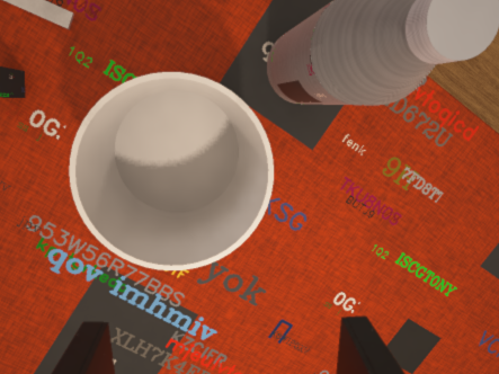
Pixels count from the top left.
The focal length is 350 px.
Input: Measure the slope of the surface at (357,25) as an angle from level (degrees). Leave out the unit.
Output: 63
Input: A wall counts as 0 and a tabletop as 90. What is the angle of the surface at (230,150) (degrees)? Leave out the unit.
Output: 90
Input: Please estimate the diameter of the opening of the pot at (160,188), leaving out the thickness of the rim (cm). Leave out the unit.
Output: 12
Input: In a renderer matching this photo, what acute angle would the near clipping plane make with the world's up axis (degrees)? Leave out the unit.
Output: 73
